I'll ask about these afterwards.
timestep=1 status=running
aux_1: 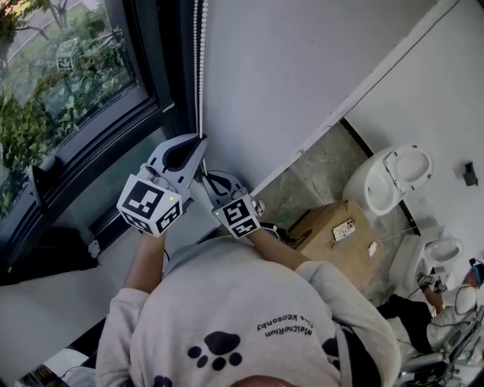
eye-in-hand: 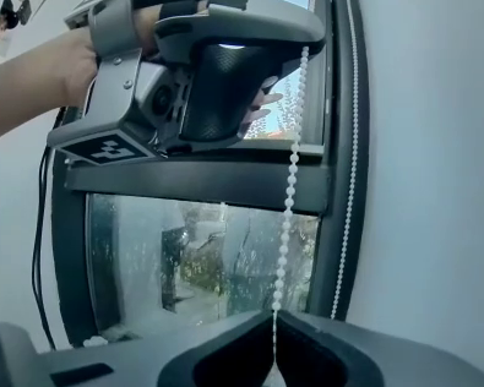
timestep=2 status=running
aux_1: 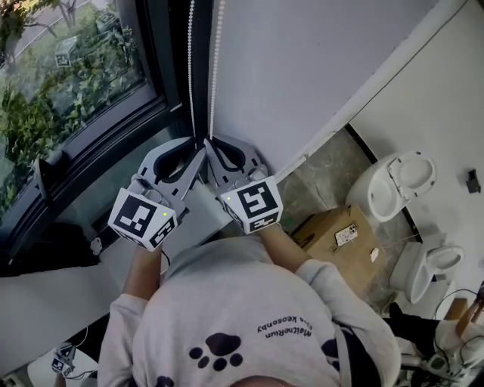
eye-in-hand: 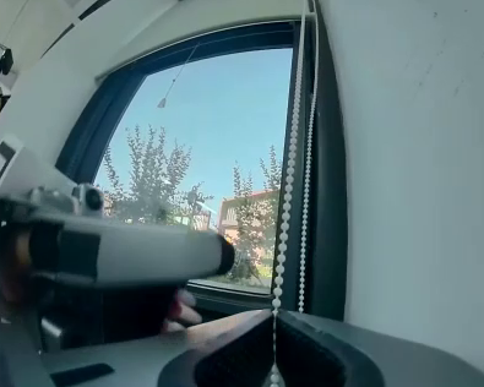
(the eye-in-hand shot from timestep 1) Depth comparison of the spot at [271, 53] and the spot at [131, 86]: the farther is the spot at [271, 53].
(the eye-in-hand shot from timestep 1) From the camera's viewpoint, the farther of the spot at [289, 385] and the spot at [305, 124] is the spot at [305, 124].
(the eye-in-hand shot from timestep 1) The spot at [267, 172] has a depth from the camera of 0.263 m.
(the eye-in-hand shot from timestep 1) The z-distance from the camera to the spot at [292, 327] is 0.071 m.
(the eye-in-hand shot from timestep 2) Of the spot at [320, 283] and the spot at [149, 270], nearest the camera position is the spot at [149, 270].
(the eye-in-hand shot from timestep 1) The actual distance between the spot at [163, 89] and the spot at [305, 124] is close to 0.193 m.
